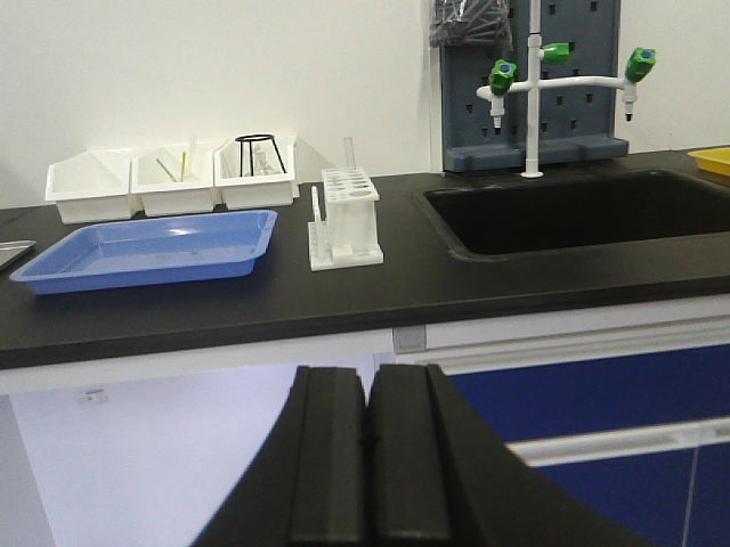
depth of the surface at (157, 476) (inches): 44.0
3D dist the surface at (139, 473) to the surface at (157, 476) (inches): 1.4
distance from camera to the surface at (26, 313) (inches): 27.6
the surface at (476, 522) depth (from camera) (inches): 2.8
